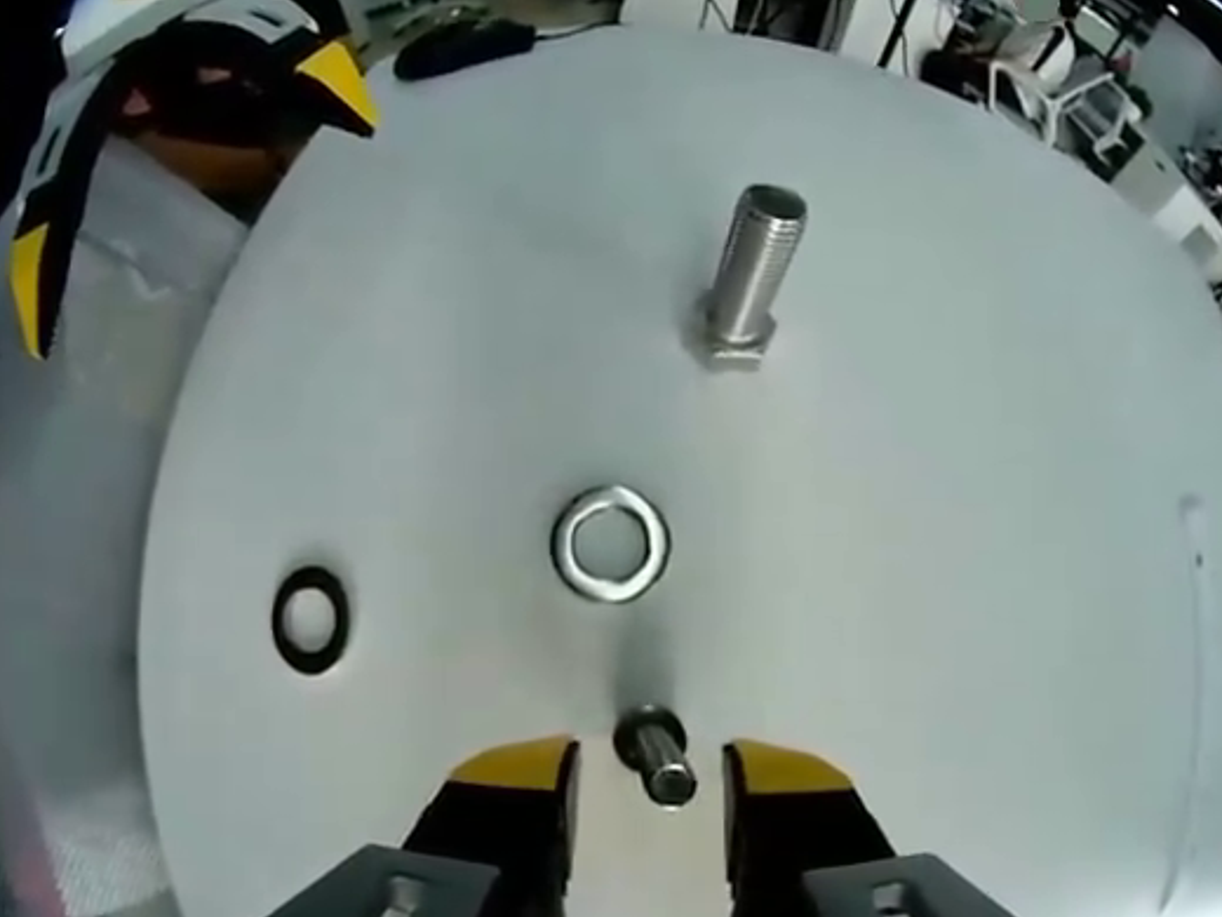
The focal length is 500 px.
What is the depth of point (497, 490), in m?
0.153
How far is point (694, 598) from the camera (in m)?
0.146
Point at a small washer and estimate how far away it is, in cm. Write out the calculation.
Pixel: (623, 499)
Edges: (569, 504), (650, 586)
Apparent size = sqrt((650 - 569)**2 + (586 - 504)**2) = 115 px
True size ~ 3.4 cm
Distance = focal length * true size / apparent size = 500 * 3.4 / 115 = 14.8 cm
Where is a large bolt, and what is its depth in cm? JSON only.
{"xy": [764, 233], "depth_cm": 11.1}
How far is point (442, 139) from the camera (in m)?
0.207
